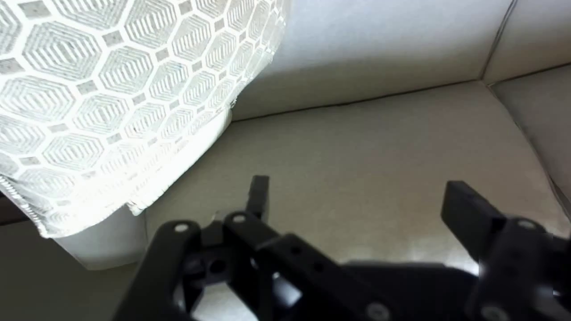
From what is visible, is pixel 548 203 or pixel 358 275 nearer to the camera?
pixel 358 275

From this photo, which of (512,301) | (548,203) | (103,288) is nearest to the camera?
(512,301)

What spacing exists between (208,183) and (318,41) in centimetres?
36.1

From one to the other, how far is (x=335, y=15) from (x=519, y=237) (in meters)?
0.60

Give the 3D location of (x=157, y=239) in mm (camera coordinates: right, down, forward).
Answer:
(-41, 24, 102)

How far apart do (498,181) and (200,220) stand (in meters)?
0.58

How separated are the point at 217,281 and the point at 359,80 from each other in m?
0.71

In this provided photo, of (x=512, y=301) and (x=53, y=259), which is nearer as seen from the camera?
(x=512, y=301)

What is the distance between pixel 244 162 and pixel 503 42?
1.866 feet

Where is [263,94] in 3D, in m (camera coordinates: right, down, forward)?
(-0.054, -0.145, 0.711)

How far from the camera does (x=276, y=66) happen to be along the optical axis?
0.67 m

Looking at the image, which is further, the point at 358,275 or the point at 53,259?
the point at 53,259

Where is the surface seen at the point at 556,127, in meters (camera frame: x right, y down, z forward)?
(0.558, -0.070, 0.682)

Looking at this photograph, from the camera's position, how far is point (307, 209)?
609 mm

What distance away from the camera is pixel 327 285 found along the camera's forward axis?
0.08 m

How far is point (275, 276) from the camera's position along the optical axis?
0.304ft

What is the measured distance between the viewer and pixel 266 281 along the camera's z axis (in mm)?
96

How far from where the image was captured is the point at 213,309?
53.9 cm

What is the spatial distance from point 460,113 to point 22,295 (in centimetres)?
131.9

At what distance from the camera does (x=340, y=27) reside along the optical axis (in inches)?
25.56

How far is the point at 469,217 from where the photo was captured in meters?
0.14

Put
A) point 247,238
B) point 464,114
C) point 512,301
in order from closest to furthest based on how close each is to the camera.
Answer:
point 512,301 → point 247,238 → point 464,114

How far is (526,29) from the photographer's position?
2.046ft
